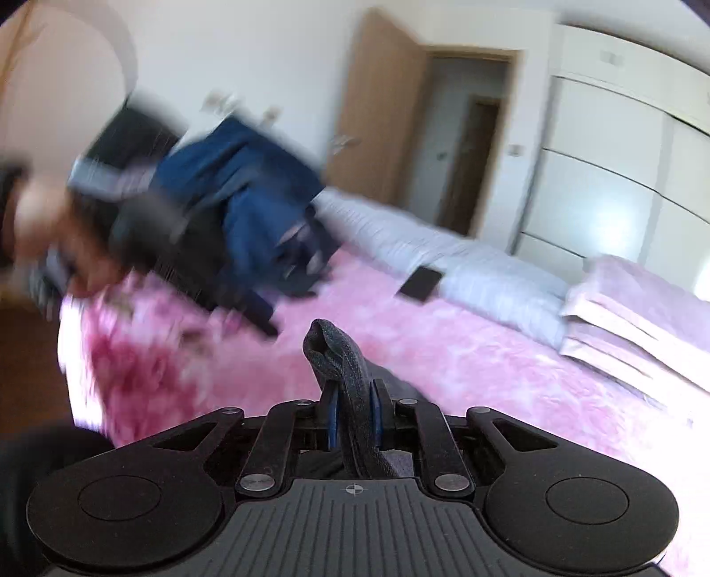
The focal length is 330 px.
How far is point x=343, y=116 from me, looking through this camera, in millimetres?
About 1884 mm from the camera.
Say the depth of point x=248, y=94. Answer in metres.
Depth: 1.474 m.
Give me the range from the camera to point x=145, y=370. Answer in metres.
0.297 m or so.
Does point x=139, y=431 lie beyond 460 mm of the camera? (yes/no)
No
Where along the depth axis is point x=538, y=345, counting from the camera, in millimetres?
It's about 717 mm away.
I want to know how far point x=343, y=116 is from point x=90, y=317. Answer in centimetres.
~199.9 cm
